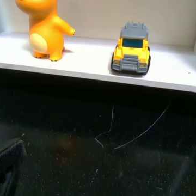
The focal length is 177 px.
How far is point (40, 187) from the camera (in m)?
0.233
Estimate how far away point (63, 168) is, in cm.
25.6
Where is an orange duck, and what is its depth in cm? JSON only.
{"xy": [45, 27], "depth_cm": 30.7}
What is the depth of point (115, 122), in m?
0.338
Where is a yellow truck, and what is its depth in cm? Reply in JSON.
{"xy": [132, 48], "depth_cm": 26.8}
